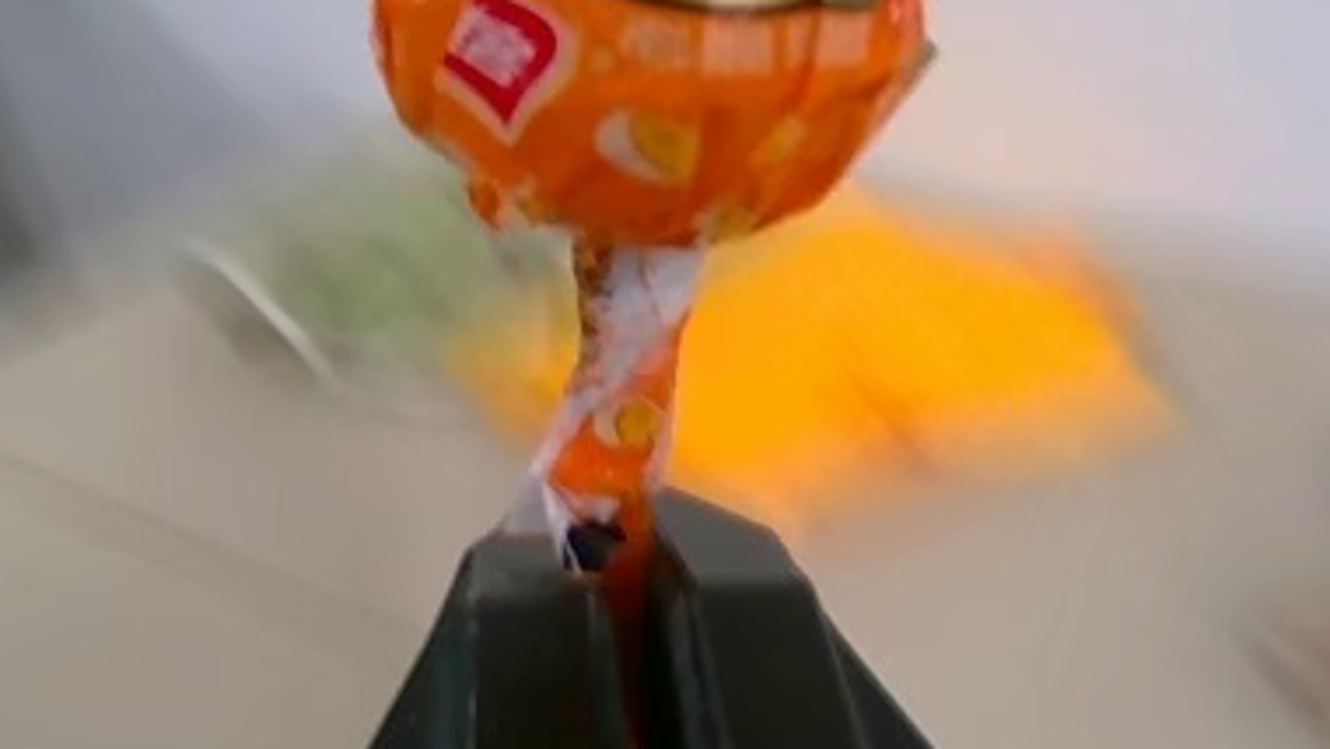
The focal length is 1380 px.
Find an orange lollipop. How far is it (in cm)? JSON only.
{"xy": [652, 29], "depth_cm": 8.0}
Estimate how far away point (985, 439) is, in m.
0.453
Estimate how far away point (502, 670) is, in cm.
7.1
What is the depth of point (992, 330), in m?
0.493
